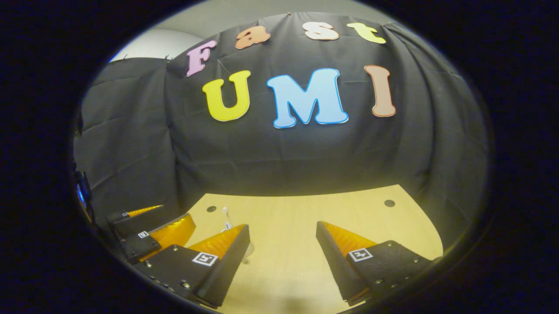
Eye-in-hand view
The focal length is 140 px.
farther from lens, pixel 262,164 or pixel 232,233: Pixel 262,164
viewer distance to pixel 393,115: 49.7 centimeters
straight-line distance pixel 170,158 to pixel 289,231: 96.7 centimeters
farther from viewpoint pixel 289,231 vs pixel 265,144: Pixel 265,144
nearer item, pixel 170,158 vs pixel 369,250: Pixel 369,250
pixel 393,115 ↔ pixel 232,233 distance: 79.8 centimeters
